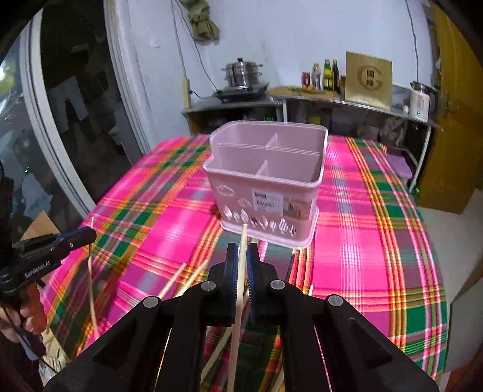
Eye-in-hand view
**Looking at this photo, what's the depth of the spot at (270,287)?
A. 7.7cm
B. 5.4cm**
A.

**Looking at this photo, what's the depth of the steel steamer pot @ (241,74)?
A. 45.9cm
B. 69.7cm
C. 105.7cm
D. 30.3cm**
C.

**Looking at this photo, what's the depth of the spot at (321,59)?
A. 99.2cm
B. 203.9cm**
A.

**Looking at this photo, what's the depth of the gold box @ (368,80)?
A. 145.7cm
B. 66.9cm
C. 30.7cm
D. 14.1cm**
B.

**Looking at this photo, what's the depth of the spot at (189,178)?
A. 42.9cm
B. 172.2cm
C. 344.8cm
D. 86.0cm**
A.

